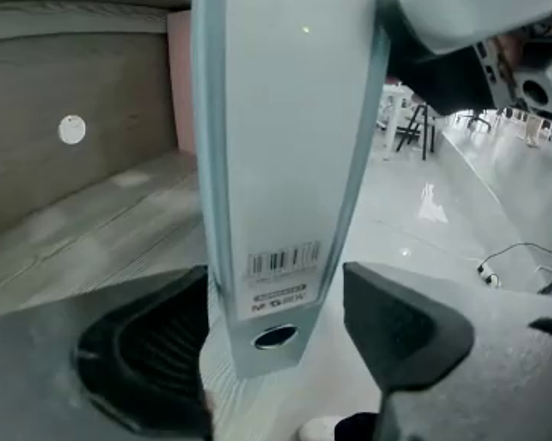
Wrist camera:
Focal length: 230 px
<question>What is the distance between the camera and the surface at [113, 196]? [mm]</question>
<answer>About 360mm</answer>
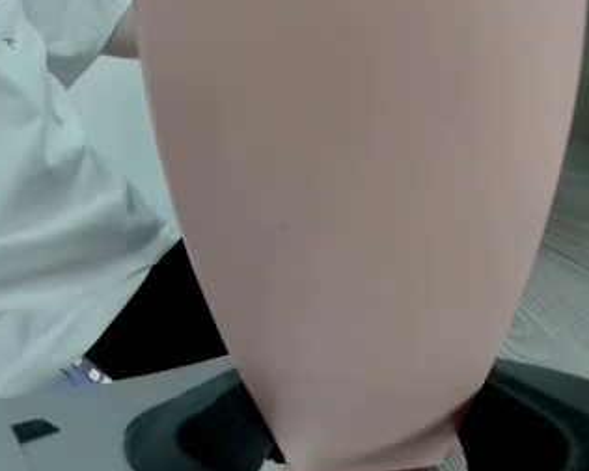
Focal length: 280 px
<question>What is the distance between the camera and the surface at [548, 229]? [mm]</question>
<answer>About 157mm</answer>
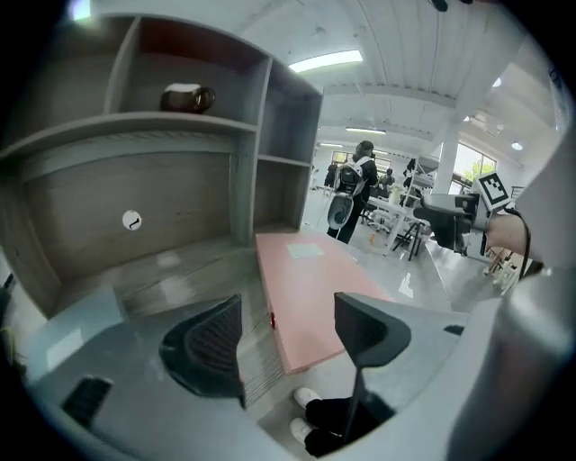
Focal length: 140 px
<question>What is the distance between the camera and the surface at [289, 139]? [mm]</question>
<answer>About 522mm</answer>
